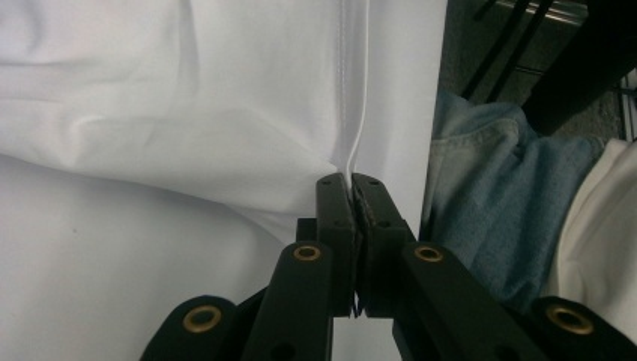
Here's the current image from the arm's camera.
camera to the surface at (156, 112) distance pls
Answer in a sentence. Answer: In this image, the depth of the surface at (156, 112) is roughly 12.0cm.
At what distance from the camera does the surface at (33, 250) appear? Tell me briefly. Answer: The surface at (33, 250) is at a depth of 11.8cm.
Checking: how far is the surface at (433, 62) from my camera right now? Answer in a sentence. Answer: By my estimate, the surface at (433, 62) is 16.0cm from the camera.
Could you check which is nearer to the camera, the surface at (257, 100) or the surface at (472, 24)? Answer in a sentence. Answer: In the depth comparison of the surface at (257, 100) and the surface at (472, 24), the closer one is the surface at (257, 100).
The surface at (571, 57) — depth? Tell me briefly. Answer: From the lens, the surface at (571, 57) is about 32.4cm away.
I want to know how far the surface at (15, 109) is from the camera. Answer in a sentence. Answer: By my estimate, the surface at (15, 109) is 10.7cm from the camera.
